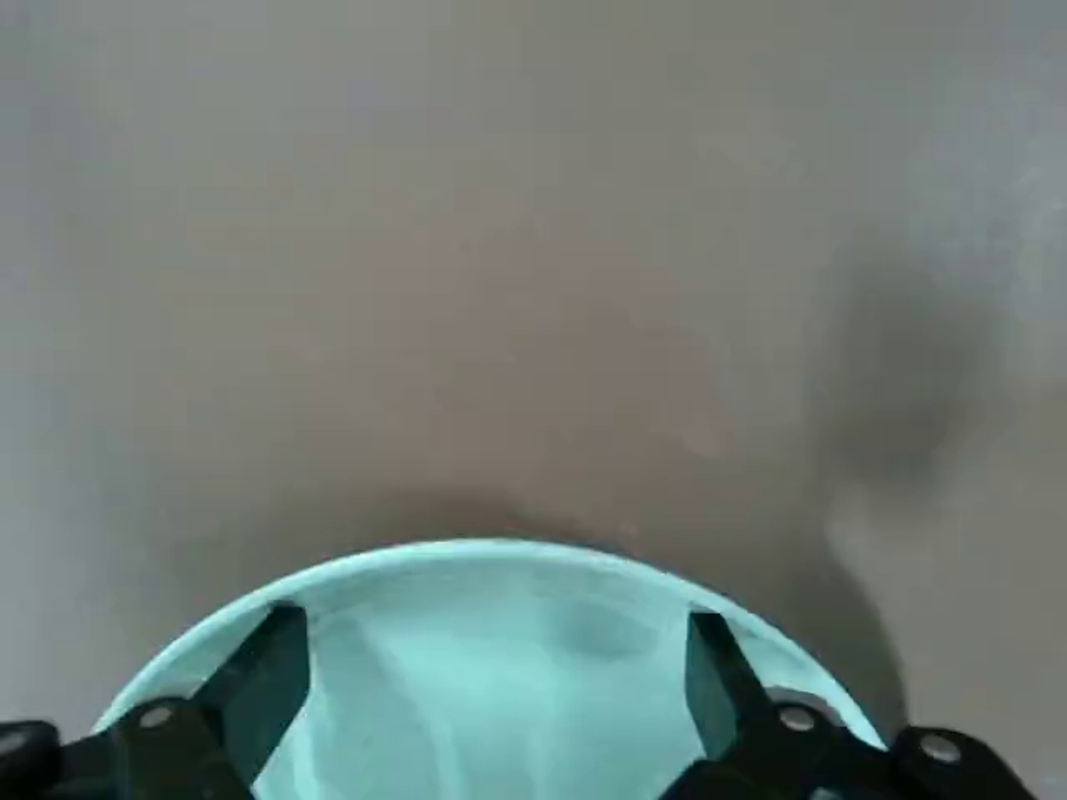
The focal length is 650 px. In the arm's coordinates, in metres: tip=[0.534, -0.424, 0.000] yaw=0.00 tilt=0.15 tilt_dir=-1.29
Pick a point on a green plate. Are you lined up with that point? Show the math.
Green plate: pixel (500, 684)
Spot straight below the gripper: (502, 618)
Gap right in the picture ≈ 0.000 m
Gap up in the picture ≈ -0.016 m
Picture right, in the arm's axes = (cos(yaw), sin(yaw)) = (cos(0.00), sin(0.00)) = (1.000, 0.000)
Picture up, in the arm's axes = (-sin(yaw), cos(yaw)) = (0.000, 1.000)
Move = gap right × picture right + gap up × picture up = 0.000 × (1.000, 0.000) + (-0.016) × (0.000, 1.000) = (0.000, -0.016) m
New position = tip + move = (0.534, -0.424) + (0.000, -0.016) = (0.534, -0.440) m
Distance to move = √(0.000² + (-0.016)²) = 0.016 m
Lined up (within 0.02 m)? 0.016 < 0.02, so yes
